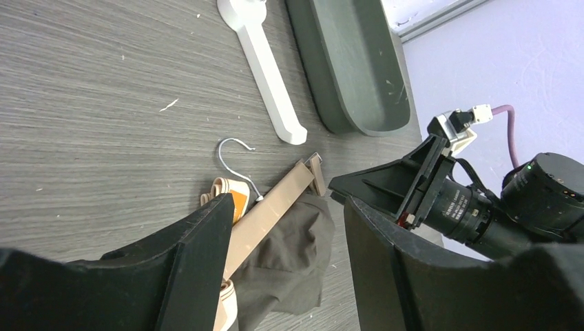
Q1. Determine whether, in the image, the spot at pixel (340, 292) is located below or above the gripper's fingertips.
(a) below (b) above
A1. a

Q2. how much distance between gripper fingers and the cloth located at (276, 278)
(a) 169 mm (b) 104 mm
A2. a

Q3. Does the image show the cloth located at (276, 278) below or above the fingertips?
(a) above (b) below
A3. b

